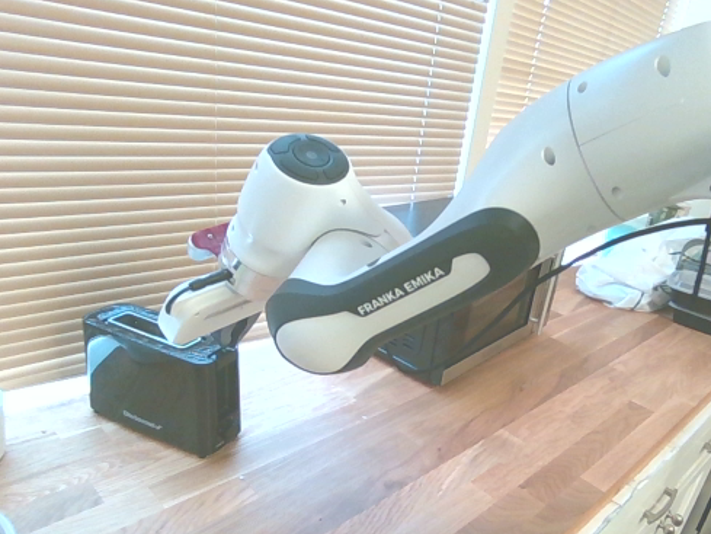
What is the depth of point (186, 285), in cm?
56.4
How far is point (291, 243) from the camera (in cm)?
53.6
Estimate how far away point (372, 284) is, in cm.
43.8
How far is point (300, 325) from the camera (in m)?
0.474
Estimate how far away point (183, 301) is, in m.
0.576
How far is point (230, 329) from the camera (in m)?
0.701
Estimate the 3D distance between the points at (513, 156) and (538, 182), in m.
0.026
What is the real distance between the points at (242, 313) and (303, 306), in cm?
22.0
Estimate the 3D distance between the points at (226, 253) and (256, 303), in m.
0.091
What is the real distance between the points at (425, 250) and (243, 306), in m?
0.310
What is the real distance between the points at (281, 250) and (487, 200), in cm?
23.1
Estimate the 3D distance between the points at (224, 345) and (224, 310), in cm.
12.1
